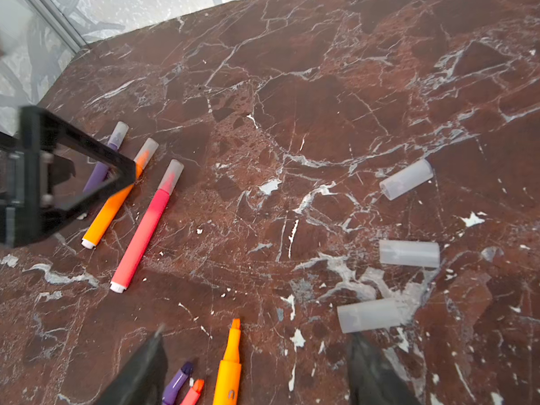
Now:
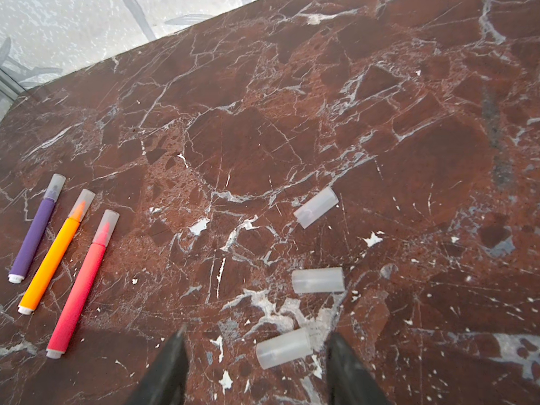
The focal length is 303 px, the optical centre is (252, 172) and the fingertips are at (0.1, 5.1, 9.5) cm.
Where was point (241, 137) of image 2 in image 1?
[318, 103]
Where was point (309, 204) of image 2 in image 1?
[397, 176]
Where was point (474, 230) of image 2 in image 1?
out of view
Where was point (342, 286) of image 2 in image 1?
[436, 262]
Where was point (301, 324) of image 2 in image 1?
[385, 295]
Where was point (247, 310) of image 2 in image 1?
[323, 274]
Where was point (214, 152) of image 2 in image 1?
[287, 116]
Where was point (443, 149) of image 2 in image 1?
out of view
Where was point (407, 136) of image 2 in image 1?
[517, 117]
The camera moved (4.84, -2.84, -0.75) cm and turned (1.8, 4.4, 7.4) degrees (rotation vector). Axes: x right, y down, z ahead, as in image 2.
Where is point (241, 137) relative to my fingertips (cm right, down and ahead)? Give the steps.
In image 1: (318, 103)
Lens distortion: small
Corrected for the turn = (318, 103) rotated by (-1.8, -4.4, -7.4) degrees = (285, 107)
Disparity in x = 285 - 241 = 44 px
Pixels from centre = 285 - 252 = 33 px
Depth = (focal length · move right - pixels from centre · move ahead) / disparity = (303 · 4.84 - 33 · (-0.75)) / 44 = (1466.52 - (-24.75)) / 44 = 1491.27 / 44 = 33.9 cm
Right of the camera ≈ -1.2 cm
Down from the camera ≈ -3.7 cm
From the fingertips = (right, down, depth) - fingertips = (-1.2, -3.7, 33.9) - (0.1, 5.1, 9.5) = (-1.3, -8.8, 24.4) cm
Between the fingers? no
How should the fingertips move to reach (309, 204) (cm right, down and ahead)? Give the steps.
In image 1: (397, 176)
Lens distortion: small
Corrected for the turn = (397, 176) rotated by (-1.8, -4.4, -7.4) degrees = (369, 169)
Disparity in x = 369 - 309 = 60 px
Pixels from centre = 369 - 252 = 117 px
Depth = (focal length · move right - pixels from centre · move ahead) / disparity = (303 · 4.84 - 117 · (-0.75)) / 60 = (1466.52 - (-87.75)) / 60 = 1554.27 / 60 = 25.9 cm
Right of the camera ≈ 4.9 cm
Down from the camera ≈ 2.5 cm
From the fingertips = (right, down, depth) - fingertips = (4.9, 2.5, 25.9) - (0.1, 5.1, 9.5) = (4.8, -2.6, 16.4) cm
Between the fingers? no
